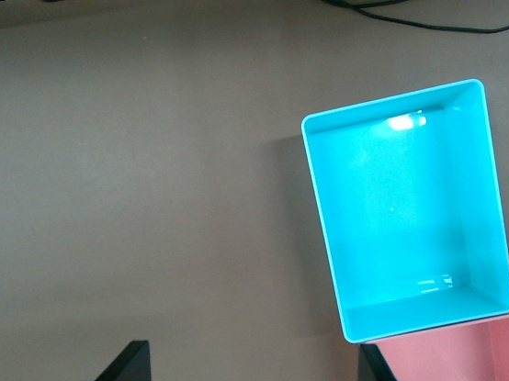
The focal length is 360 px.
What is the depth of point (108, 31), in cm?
56.2
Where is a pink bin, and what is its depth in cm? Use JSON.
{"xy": [479, 363], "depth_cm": 59.2}
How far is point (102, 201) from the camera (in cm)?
59.0
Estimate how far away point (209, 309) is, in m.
0.602
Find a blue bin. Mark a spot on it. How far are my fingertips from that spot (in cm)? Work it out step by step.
Where the fingertips would meet: pixel (257, 351), depth ≈ 16.4 cm
Blue bin: pixel (401, 164), depth ≈ 56.9 cm
Forward = object depth − fingertip depth = 56.9 − 16.4 = 40.5 cm
Right of the fingertips ≈ 20.5 cm
Down from the fingertips ≈ -15.1 cm
Straight-line distance = √(forward² + right² + down²) = √(40.5² + 20.5² + (-15.1)²) = 47.8 cm
